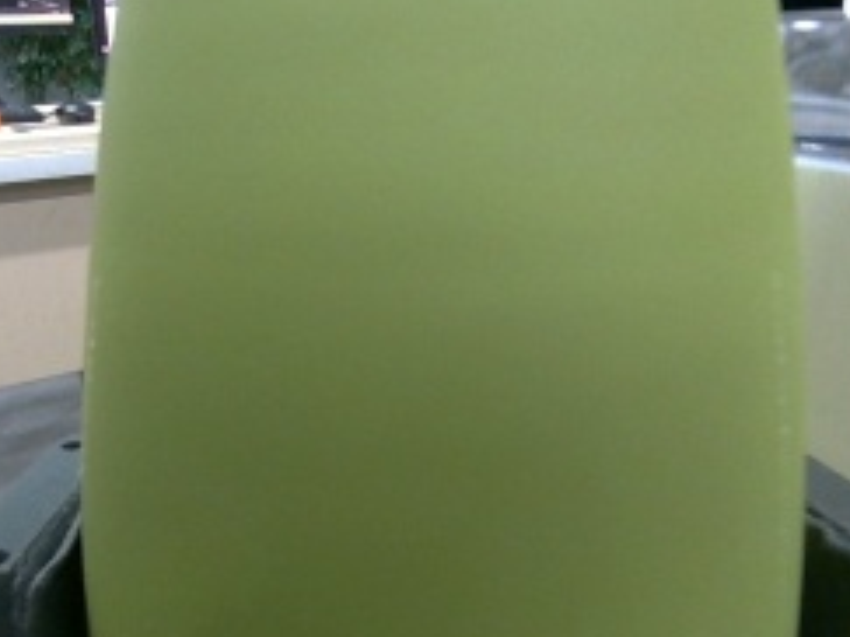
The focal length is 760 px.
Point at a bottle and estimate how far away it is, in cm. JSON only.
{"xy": [445, 411], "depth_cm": 5.7}
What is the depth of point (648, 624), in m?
0.061
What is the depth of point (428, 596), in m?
0.060
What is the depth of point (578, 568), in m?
0.060
